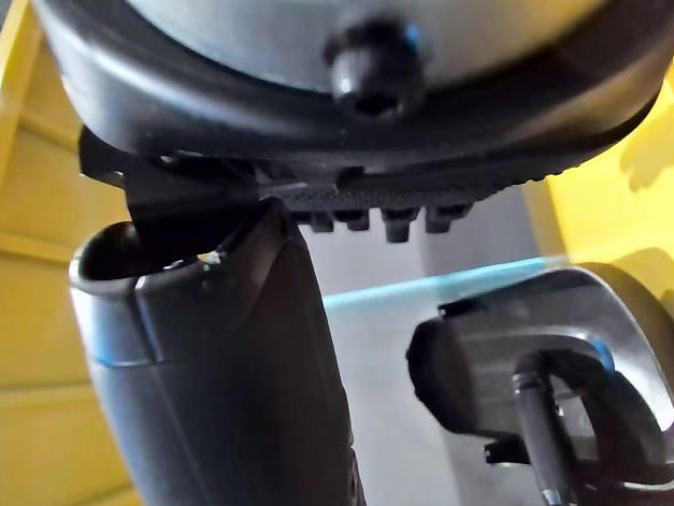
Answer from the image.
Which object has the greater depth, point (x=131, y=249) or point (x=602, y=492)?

Point (x=602, y=492).

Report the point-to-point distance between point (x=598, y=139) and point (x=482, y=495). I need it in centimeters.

About 21.8 centimeters.

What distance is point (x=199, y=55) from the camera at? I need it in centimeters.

About 5.3 centimeters.

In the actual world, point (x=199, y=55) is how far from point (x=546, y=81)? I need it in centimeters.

About 5.6 centimeters.

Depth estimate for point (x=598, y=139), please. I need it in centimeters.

About 6.1 centimeters.

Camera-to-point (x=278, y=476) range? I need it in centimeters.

About 6.6 centimeters.

